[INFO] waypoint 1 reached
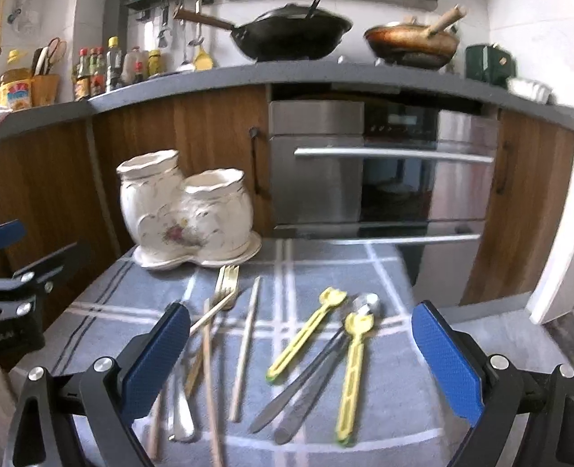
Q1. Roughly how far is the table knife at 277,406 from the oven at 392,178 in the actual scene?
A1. 566 mm.

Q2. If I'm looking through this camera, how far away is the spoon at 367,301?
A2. 277 mm.

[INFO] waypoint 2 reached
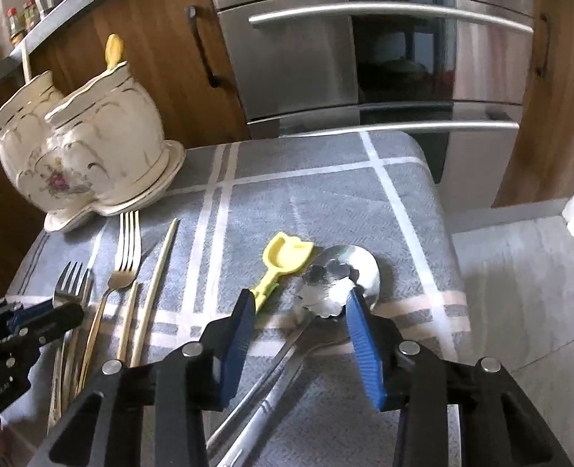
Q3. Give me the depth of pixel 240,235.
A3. 180 mm.

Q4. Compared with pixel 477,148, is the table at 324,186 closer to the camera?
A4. Yes.

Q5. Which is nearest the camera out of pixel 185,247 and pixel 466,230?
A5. Pixel 185,247.

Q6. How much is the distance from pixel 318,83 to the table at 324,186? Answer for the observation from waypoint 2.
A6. 318 mm.

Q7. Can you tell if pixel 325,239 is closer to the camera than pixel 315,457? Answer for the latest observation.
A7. No.

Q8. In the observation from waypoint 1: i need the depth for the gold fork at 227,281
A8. 333 mm.

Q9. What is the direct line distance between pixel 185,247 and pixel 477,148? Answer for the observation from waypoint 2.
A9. 604 mm.

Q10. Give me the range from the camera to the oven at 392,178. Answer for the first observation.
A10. 616 mm.

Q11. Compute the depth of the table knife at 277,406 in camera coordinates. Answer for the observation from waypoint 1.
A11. 189 mm.

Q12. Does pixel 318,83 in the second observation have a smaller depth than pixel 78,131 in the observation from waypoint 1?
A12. Yes.

